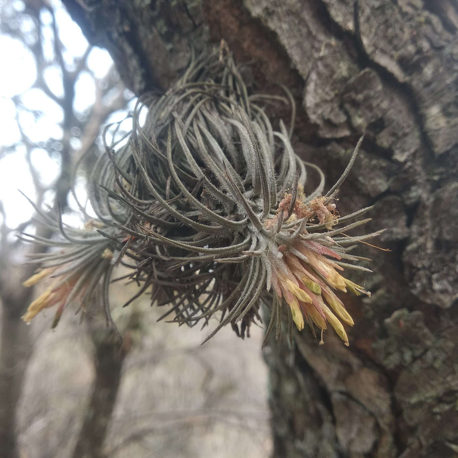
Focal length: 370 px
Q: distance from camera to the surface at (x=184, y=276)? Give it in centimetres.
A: around 18.6 centimetres
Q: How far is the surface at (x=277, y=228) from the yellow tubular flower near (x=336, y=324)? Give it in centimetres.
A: around 4.0 centimetres
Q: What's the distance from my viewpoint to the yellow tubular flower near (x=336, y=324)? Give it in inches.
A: around 5.1 inches
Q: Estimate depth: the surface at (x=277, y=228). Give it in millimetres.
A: around 138 millimetres
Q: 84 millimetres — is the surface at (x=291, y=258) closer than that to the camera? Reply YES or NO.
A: NO
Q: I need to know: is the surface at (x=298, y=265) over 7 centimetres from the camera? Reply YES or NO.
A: YES
